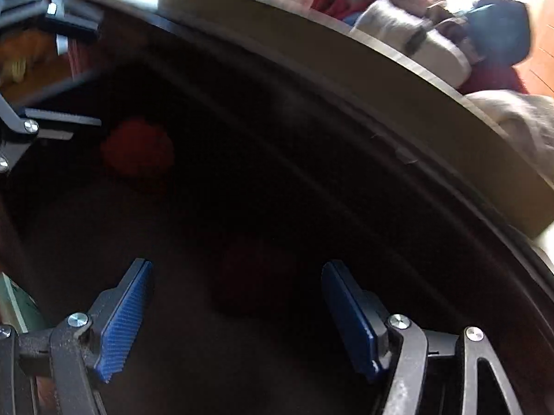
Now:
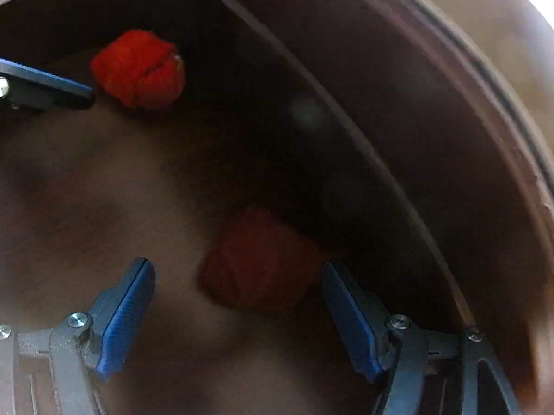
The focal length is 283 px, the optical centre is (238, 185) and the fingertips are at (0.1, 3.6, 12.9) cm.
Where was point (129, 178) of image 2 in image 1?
[143, 228]
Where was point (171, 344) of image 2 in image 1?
[180, 352]
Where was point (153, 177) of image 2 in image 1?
[160, 225]
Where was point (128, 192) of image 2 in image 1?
[143, 238]
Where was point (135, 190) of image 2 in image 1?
[148, 236]
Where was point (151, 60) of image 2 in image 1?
[146, 138]
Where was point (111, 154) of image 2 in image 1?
[126, 213]
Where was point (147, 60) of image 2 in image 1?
[143, 138]
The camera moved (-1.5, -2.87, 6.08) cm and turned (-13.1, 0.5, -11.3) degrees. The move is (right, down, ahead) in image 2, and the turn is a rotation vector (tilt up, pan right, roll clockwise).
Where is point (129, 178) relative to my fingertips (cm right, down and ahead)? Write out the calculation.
Same point in image 1: (143, 228)
Lens distortion: small
Corrected for the turn = (143, 228) rotated by (13.1, -0.5, 11.3) degrees = (140, 144)
Parallax in y = 144 − 178 = -34 px
Pixels from centre = 144 − 185 = -41 px
Depth = (focal length × move down − pixels from centre × move ahead) ÷ parallax = (283 × (-2.87) − (-41) × 6.08) ÷ (-34) = (-812.21 − (-249.28)) ÷ (-34) = -562.93 ÷ (-34) = 16.6 cm
Right of the camera ≈ -6.7 cm
Down from the camera ≈ -0.4 cm
From the fingertips = (right, down, depth) − fingertips = (-6.7, -0.4, 16.6) − (0.1, 3.6, 12.9) = (-6.8, -4.0, 3.7) cm
Would the fingertips close on that exact spot? no
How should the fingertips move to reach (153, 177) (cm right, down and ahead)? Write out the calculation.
Same point in image 1: (160, 225)
Lens distortion: small
Corrected for the turn = (160, 225) rotated by (13.1, -0.5, 11.3) degrees = (157, 144)
Parallax in y = 144 − 177 = -33 px
Pixels from centre = 144 − 185 = -41 px
Depth = (focal length × move down − pixels from centre × move ahead) ÷ parallax = (283 × (-2.87) − (-41) × 6.08) ÷ (-33) = (-812.21 − (-249.28)) ÷ (-33) = -562.93 ÷ (-33) = 17.1 cm
Right of the camera ≈ -5.3 cm
Down from the camera ≈ -0.5 cm
From the fingertips = (right, down, depth) − fingertips = (-5.3, -0.5, 17.1) − (0.1, 3.6, 12.9) = (-5.4, -4.1, 4.2) cm
Would the fingertips close on that exact spot? no
